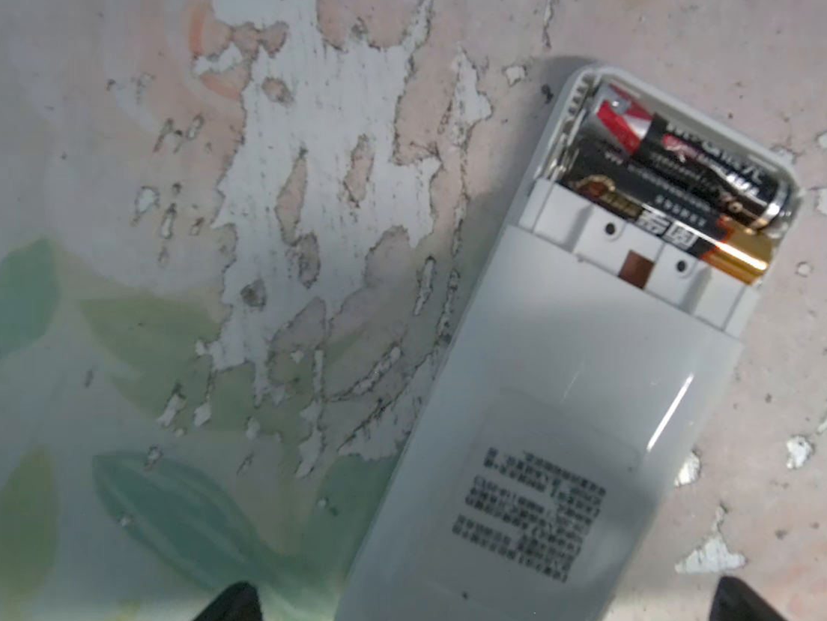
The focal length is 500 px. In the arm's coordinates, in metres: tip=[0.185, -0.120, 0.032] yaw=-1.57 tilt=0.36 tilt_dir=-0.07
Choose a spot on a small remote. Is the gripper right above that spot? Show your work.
Small remote: pixel (550, 442)
Spot straight below the gripper: (475, 585)
Offset right in the picture: about 0.015 m
Offset up in the picture: about 0.026 m
Picture right, in the arm's axes = (cos(yaw), sin(yaw)) = (cos(-1.57), sin(-1.57)) = (0.001, -1.000)
Picture up, in the arm's axes = (-sin(yaw), cos(yaw)) = (1.000, 0.001)
Move = offset right * picture right + offset up * picture up = 0.015 * (0.001, -1.000) + 0.026 * (1.000, 0.001) = (0.026, -0.015) m
New position = tip + move = (0.185, -0.120) + (0.026, -0.015) = (0.211, -0.135) m
Distance to move = sqrt(0.026^2 + (-0.015)^2) = 0.030 m
Lined up (within 0.02 m)? 0.030 >= 0.02, so no
